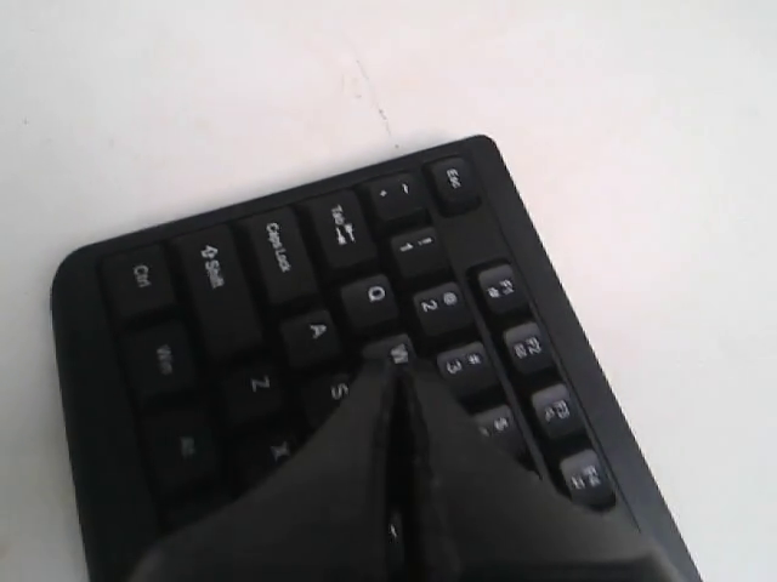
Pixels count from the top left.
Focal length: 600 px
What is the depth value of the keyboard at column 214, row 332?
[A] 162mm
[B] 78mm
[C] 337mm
A

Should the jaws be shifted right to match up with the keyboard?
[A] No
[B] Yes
A

